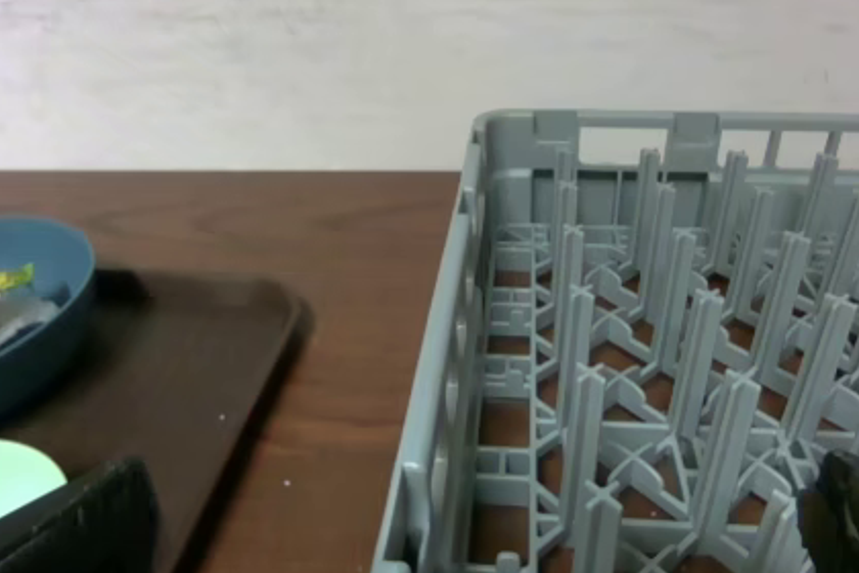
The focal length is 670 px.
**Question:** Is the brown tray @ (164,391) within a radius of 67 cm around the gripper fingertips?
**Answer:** yes

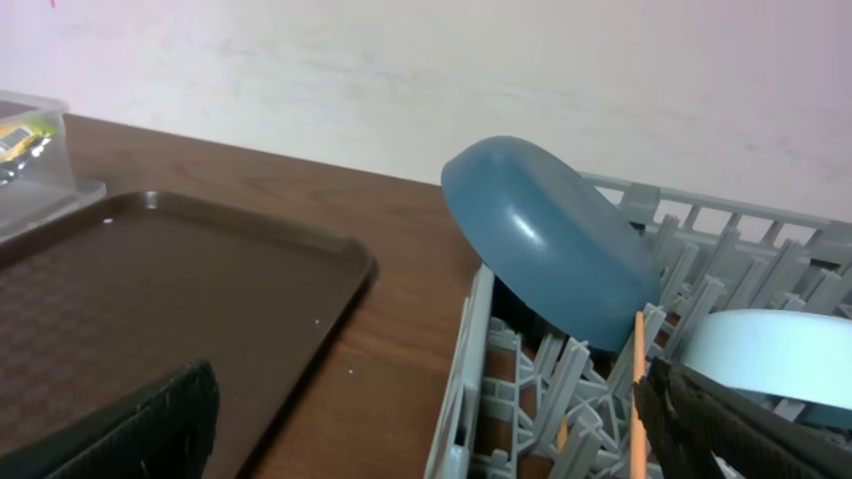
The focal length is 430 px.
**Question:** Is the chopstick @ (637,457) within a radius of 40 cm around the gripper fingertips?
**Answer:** yes

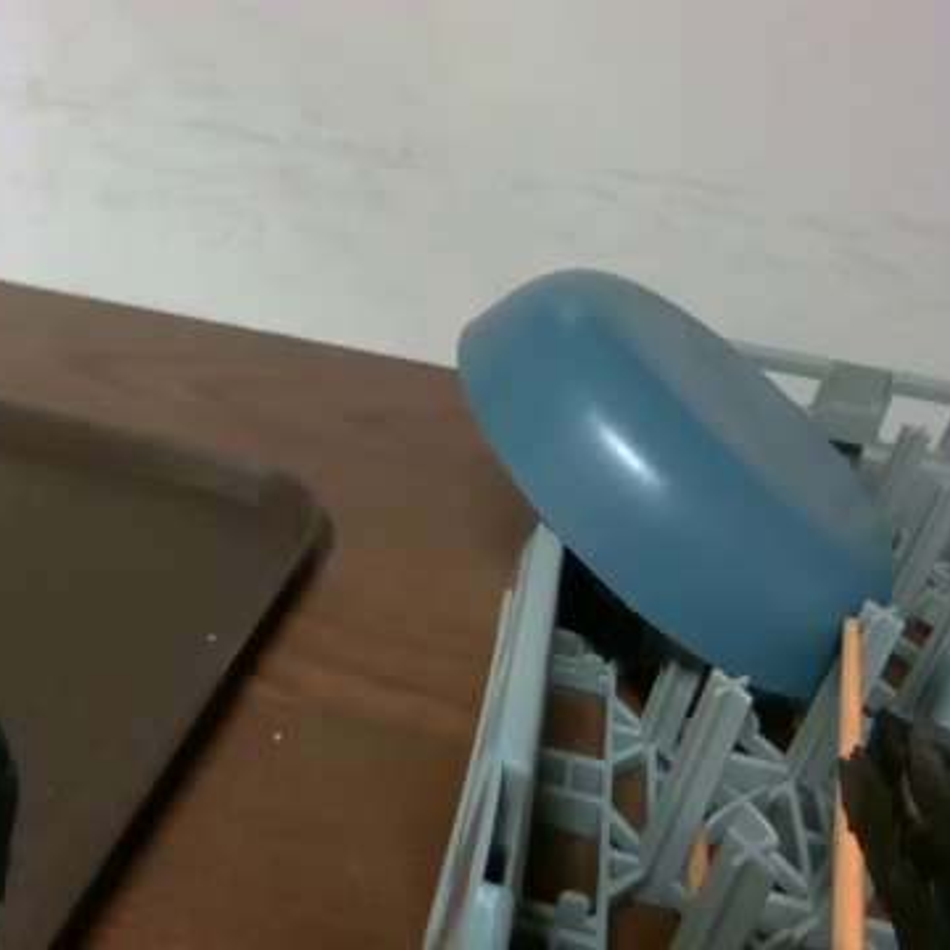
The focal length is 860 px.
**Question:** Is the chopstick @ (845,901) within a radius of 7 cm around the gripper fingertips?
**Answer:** no

